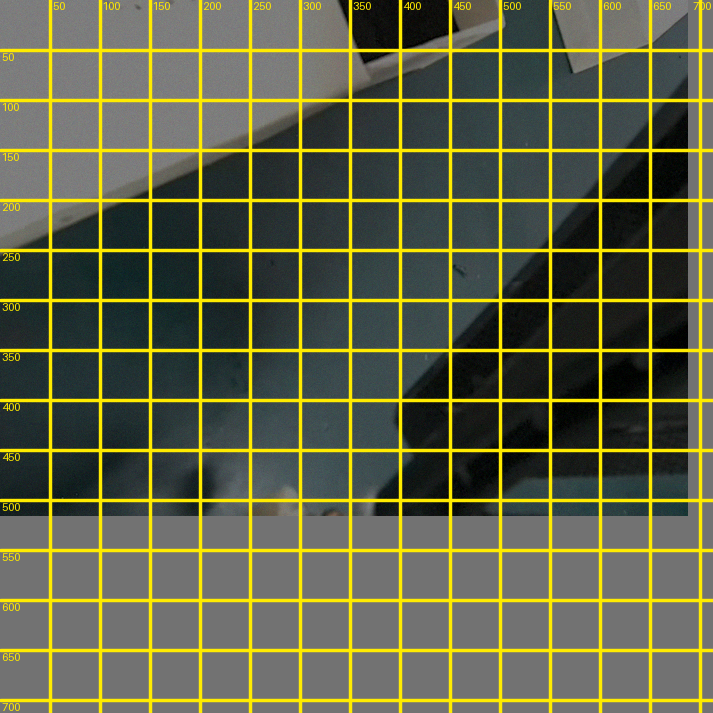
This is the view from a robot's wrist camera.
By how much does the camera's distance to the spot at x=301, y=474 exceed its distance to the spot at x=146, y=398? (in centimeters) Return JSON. {"answer_cm": 2.1}
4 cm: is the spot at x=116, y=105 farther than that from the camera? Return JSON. {"answer": true}
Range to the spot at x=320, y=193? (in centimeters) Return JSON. {"answer_cm": 14.8}
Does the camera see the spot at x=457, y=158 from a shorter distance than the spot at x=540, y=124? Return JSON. {"answer": true}
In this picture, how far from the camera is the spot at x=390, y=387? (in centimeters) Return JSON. {"answer_cm": 15.4}
